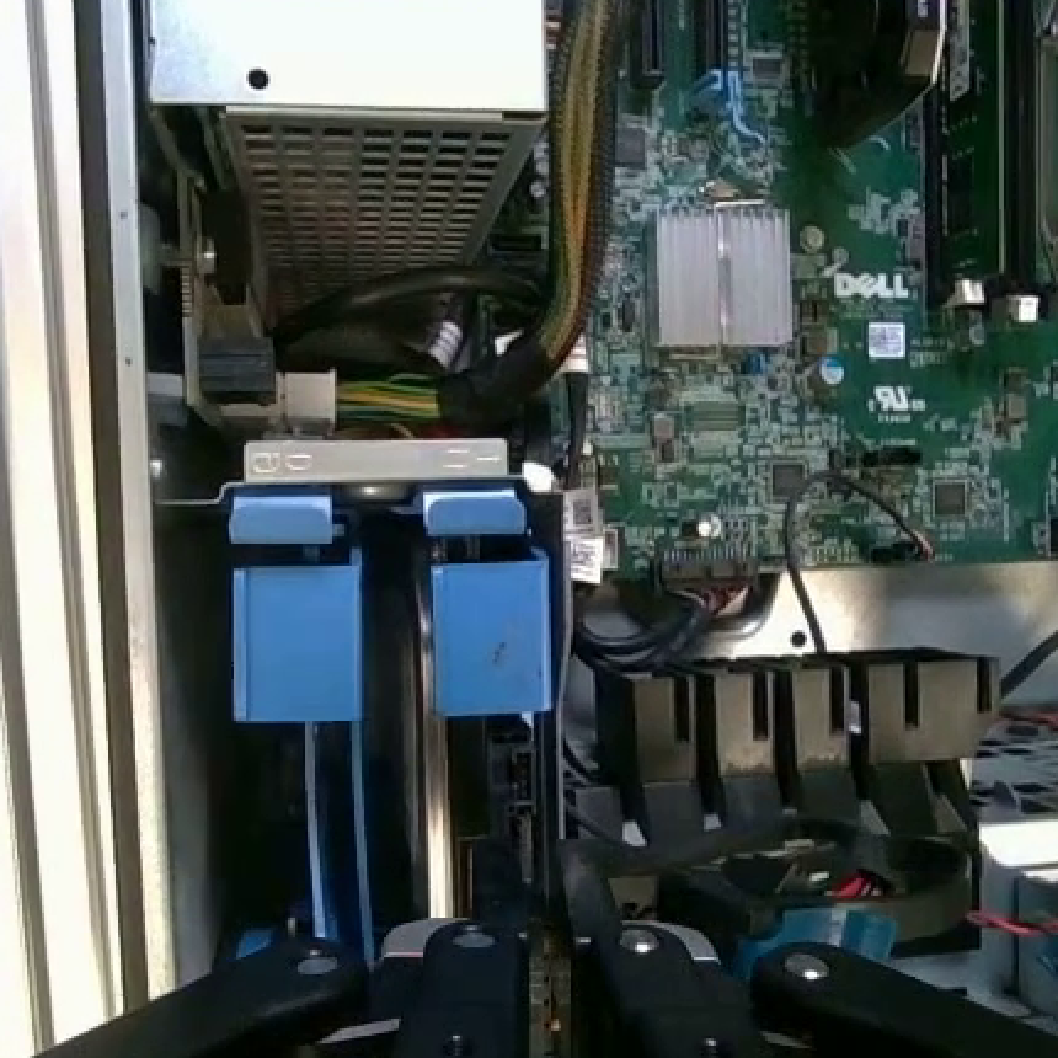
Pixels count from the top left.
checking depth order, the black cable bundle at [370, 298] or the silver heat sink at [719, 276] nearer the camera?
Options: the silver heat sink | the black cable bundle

the black cable bundle

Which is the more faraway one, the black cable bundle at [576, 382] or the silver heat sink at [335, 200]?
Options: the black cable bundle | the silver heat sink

the black cable bundle

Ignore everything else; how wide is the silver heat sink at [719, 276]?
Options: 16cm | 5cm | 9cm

5cm

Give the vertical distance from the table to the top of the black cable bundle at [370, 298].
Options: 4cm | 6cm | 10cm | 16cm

10cm

